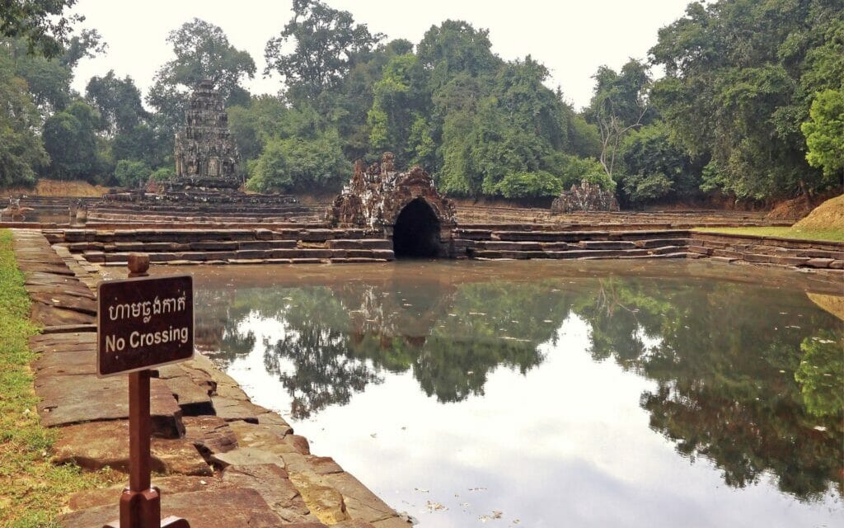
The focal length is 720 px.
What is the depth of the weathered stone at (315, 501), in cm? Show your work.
Endpoints: (301, 472), (333, 524)
Physical size ≈ 31.5 cm
Size in pixels = √((333 - 301)² + (524 - 472)²) = 61 px
Depth = focal length × physical size / size in pixels = 720 × 31.5 / 61 = 371.8 cm
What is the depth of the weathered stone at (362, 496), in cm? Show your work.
Endpoints: (325, 475), (380, 520)
Physical size ≈ 38.1 cm
Size in pixels = √((380 - 325)² + (520 - 475)²) = 71 px
Depth = focal length × physical size / size in pixels = 720 × 38.1 / 71 = 386.4 cm
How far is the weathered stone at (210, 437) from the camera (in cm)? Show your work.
Endpoints: (184, 435), (236, 435)
Physical size ≈ 31.3 cm
Size in pixels = 236 - 184 = 52 px
Depth = focal length × physical size / size in pixels = 720 × 31.3 / 52 = 433.4 cm
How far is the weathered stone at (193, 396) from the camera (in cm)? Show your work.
Endpoints: (165, 380), (214, 413)
Physical size ≈ 39.6 cm
Size in pixels = √((214 - 165)² + (413 - 380)²) = 59 px
Depth = focal length × physical size / size in pixels = 720 × 39.6 / 59 = 483.3 cm
